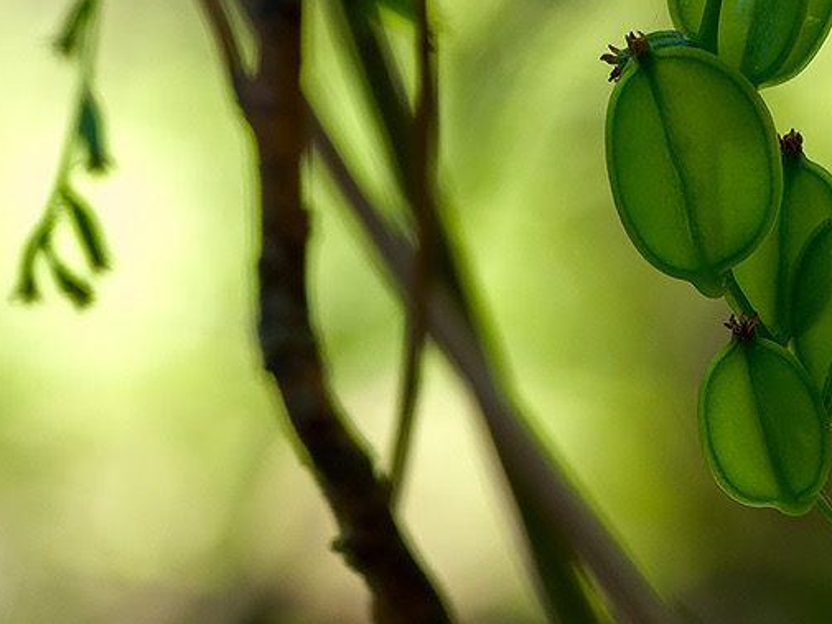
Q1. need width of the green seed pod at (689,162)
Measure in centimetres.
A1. 1.3 cm

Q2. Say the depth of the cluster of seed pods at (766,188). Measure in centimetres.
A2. 20.2 cm

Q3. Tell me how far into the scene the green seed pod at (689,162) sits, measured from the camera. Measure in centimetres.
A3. 19.7 cm

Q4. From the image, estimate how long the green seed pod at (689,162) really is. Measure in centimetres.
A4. 2.1 cm

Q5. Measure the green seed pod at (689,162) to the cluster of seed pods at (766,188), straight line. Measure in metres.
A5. 0.008 m

